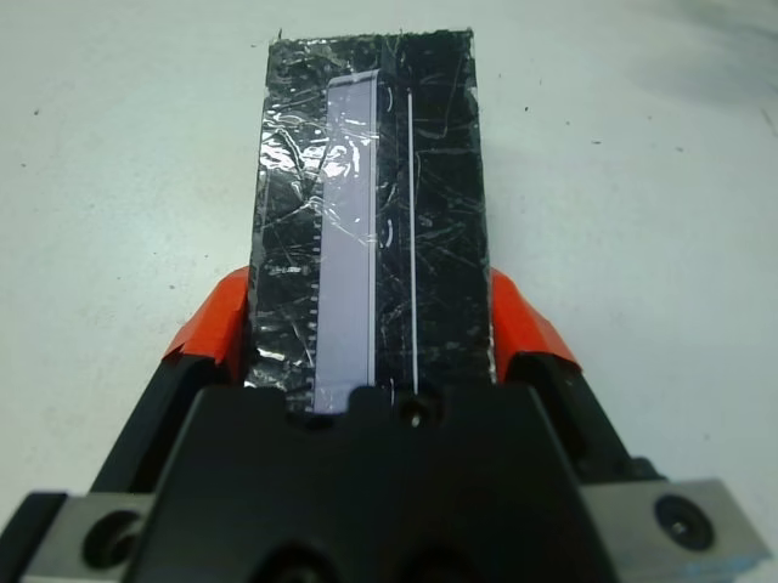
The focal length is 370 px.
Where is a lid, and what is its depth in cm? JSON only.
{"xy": [365, 196], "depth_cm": 10.6}
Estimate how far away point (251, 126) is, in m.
0.177
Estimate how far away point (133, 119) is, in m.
0.177
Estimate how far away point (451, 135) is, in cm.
10.9
